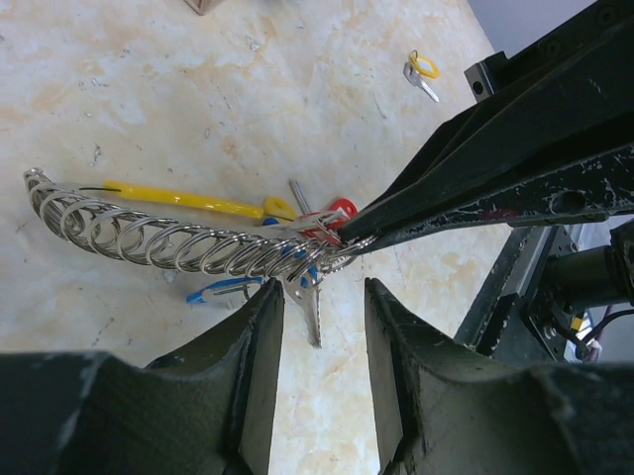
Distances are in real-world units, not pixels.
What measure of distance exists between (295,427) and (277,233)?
0.370 feet

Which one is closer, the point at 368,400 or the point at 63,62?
the point at 63,62

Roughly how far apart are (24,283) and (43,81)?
3.68 inches

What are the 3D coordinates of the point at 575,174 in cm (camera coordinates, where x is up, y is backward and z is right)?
(1.9, -11.7, 7.7)

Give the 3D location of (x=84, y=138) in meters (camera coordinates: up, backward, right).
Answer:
(0.047, -0.179, -0.111)

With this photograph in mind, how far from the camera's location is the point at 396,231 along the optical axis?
14.6 centimetres

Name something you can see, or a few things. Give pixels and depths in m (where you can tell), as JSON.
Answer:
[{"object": "red tag", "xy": [339, 210]}, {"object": "blue tag", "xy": [223, 289], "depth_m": 0.194}, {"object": "keyring", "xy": [198, 242]}]

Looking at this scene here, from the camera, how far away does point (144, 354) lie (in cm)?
16.8

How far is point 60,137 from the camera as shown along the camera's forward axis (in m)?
0.172

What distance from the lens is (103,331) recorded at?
0.529 feet

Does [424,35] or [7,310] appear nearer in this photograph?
[7,310]

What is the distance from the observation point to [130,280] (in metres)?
0.174

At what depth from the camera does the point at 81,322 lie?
6.20 inches

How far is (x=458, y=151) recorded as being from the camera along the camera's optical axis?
0.130 meters

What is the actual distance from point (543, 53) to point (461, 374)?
0.124 m

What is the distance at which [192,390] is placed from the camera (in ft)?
0.156

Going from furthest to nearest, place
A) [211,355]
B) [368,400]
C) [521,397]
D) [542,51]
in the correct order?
[368,400], [542,51], [211,355], [521,397]

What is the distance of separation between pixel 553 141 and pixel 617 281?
13.96 inches
